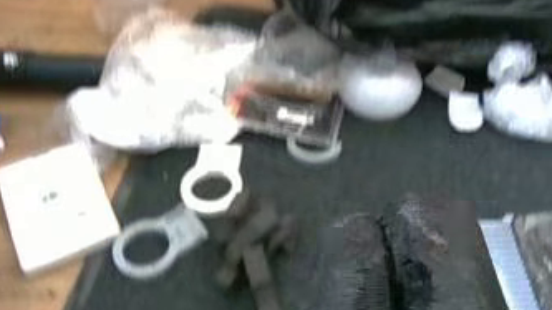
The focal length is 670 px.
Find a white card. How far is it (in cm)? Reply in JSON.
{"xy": [55, 204], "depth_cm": 67.4}
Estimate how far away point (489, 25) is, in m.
0.757
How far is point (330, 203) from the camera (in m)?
0.699
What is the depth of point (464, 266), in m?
0.074
